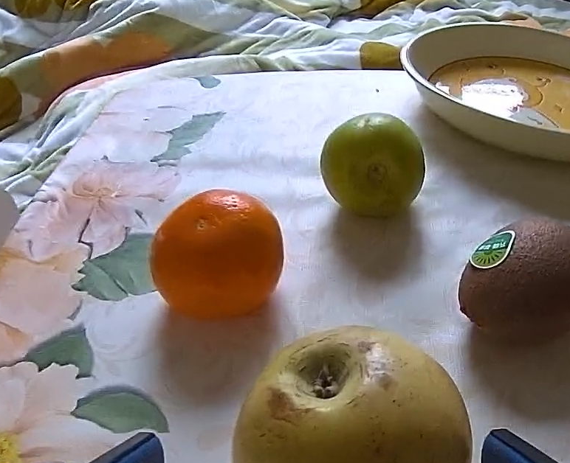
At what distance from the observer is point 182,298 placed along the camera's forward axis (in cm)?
21.5

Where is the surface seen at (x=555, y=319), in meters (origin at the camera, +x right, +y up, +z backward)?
(0.102, -0.031, -0.188)

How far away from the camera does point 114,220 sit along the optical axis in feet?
0.975

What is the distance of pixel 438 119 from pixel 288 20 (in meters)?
0.685

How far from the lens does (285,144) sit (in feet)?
1.112

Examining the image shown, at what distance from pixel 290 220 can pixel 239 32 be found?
76.4cm

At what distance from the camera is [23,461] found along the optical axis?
18.4 centimetres

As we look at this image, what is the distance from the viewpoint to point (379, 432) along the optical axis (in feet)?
0.403

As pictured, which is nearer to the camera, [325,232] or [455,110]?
[325,232]

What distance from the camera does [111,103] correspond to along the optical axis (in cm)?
41.5

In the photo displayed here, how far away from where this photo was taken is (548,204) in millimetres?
274

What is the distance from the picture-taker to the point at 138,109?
0.406 meters

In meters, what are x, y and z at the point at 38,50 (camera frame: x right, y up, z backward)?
(-0.483, 0.368, -0.968)

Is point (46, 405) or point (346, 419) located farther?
point (46, 405)

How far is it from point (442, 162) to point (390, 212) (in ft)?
0.222

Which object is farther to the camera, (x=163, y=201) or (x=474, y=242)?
(x=163, y=201)

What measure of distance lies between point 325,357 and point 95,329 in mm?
131
